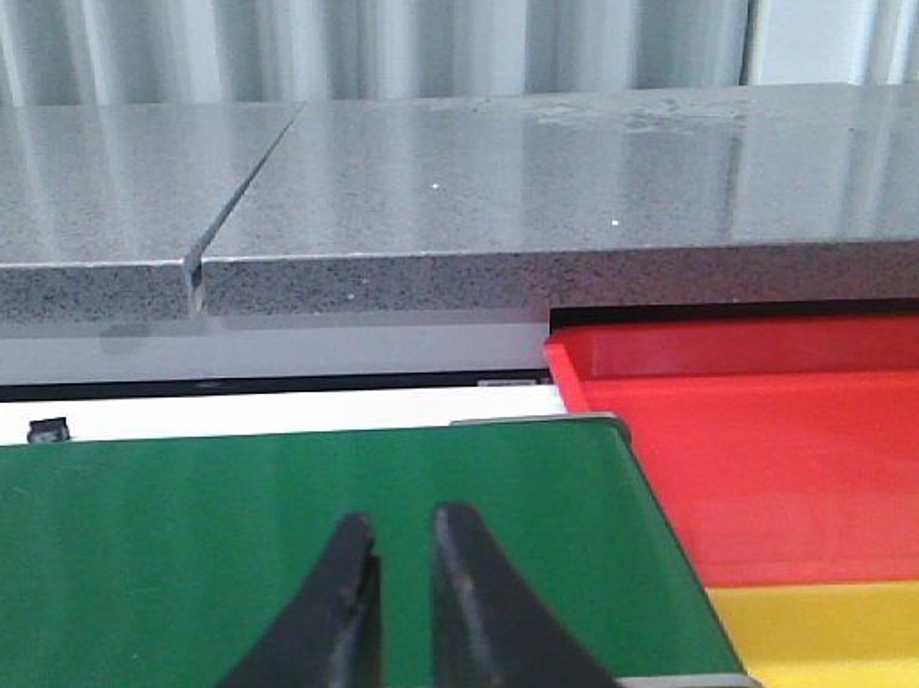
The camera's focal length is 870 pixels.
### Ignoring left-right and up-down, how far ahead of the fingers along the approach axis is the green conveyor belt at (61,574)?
about 15.6 centimeters

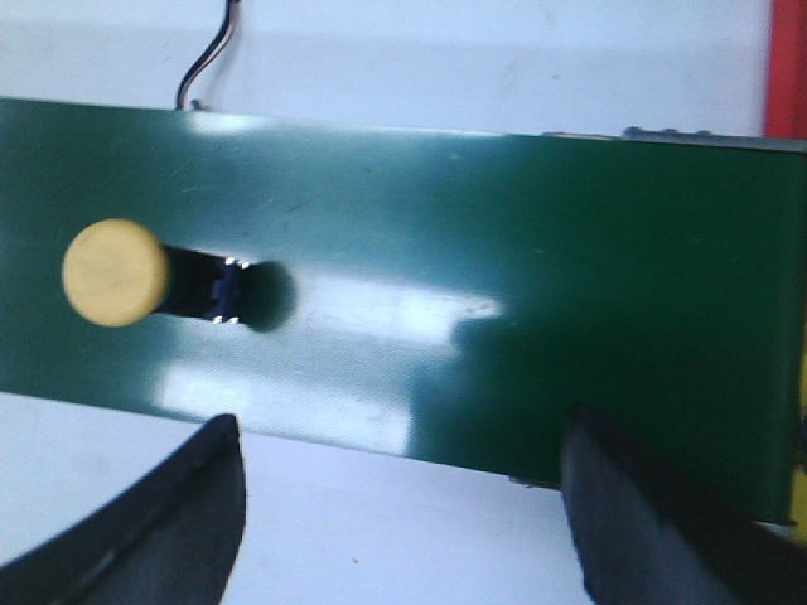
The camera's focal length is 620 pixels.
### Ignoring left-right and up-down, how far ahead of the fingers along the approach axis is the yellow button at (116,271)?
about 6.0 centimeters

